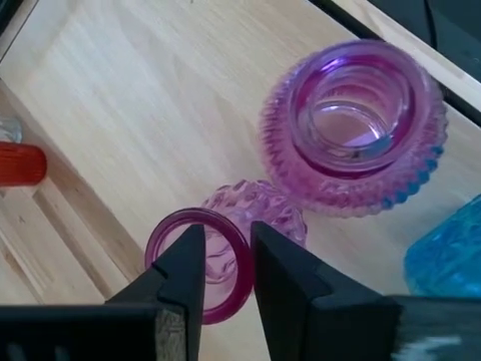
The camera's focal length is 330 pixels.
how much to move the arm left or right and up or down so it lines up with the teal-blue textured vase near (461,271)
Report lengths in inches. A rough figure will do. Reply in plain English.
Answer:
It needs 3 in right and 0 in down.
